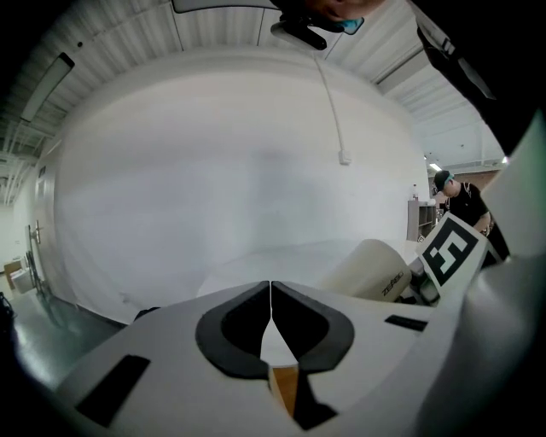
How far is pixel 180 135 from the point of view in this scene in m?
0.586

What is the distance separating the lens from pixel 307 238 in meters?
0.713

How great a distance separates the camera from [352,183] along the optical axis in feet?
2.480

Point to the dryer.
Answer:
[366, 268]

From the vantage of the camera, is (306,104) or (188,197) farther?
(306,104)

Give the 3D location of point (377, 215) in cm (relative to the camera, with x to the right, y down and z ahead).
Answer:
(78.1, -2.3, 79.9)

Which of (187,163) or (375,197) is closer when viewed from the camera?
(187,163)

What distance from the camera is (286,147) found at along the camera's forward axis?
2.239ft

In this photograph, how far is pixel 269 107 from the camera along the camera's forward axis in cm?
65.9

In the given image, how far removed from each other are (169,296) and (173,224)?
46.8 centimetres

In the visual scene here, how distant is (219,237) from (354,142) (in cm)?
108.5

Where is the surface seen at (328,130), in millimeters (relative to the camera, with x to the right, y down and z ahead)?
(380, -592, 721)

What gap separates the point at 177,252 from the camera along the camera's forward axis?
608 mm

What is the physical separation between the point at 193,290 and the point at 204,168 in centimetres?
69.6

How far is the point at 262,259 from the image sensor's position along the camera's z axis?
654 mm

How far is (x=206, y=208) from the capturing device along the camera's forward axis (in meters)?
0.628

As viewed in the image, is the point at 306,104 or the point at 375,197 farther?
the point at 375,197

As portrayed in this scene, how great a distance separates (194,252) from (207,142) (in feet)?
2.012
